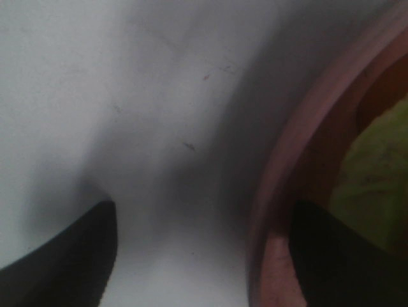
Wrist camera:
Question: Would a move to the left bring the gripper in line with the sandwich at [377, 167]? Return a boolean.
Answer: False

